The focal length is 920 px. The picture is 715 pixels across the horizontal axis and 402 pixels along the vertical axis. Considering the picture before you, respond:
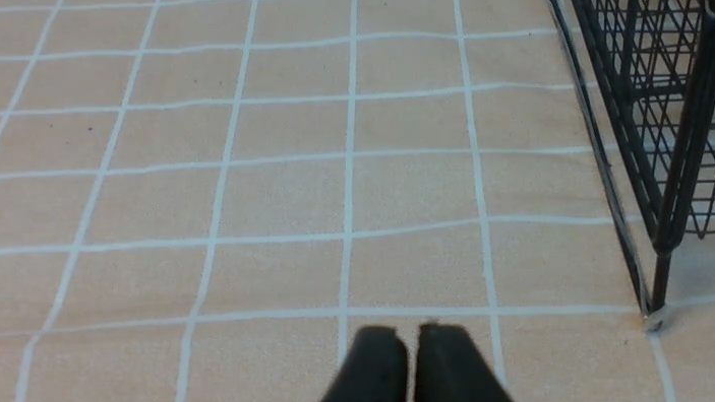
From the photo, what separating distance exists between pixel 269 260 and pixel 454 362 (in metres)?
0.23

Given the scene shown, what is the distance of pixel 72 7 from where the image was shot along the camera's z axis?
1.550 ft

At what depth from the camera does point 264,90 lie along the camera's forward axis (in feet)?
1.34

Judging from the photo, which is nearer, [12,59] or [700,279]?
[700,279]

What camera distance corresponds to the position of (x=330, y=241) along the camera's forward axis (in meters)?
0.34

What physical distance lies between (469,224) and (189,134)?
0.418 feet

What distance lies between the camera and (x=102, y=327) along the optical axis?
31.6cm

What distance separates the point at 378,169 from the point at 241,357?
0.10 metres

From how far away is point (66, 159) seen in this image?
1.261 feet

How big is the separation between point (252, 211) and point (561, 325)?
0.12 meters

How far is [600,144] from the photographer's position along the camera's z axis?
0.36m

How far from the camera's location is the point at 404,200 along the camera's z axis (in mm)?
352

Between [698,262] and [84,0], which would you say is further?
[84,0]

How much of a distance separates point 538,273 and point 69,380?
0.524 ft

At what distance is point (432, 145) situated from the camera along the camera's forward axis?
375 millimetres

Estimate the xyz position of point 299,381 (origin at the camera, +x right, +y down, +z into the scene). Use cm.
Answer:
(-1.8, 5.7, 29.4)

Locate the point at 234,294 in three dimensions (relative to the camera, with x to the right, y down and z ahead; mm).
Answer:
(-43, 33, 322)

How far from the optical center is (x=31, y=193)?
0.37 meters

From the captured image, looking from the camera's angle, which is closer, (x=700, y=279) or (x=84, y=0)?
(x=700, y=279)

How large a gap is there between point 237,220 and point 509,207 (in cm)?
10.3

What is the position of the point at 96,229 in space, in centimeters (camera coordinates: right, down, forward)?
(-9.8, 1.1, 35.1)
